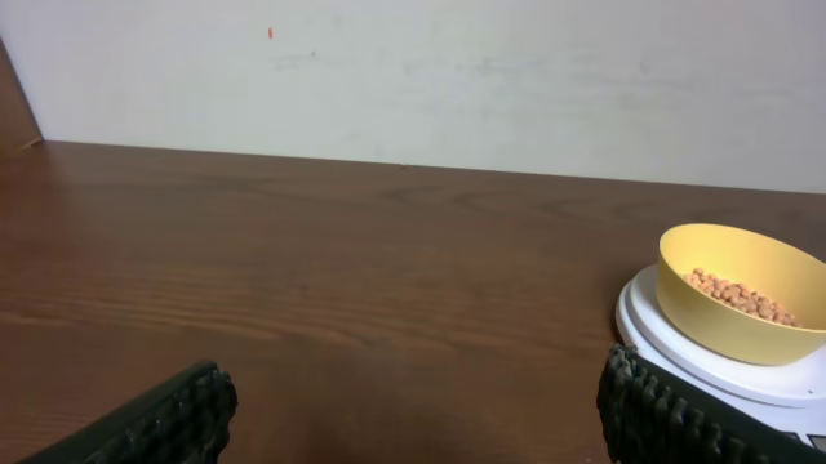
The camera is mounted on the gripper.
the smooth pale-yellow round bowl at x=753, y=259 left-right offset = right: 27 cm
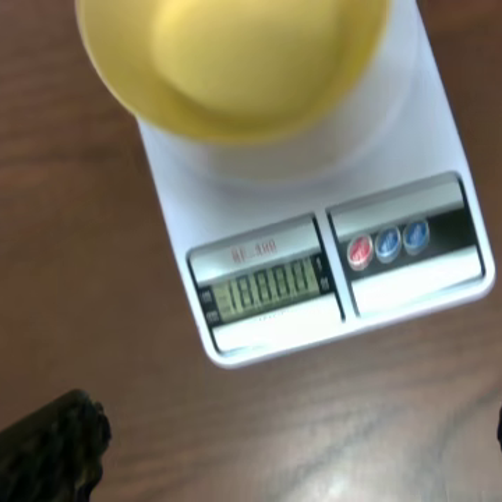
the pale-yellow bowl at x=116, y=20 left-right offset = left: 8 cm
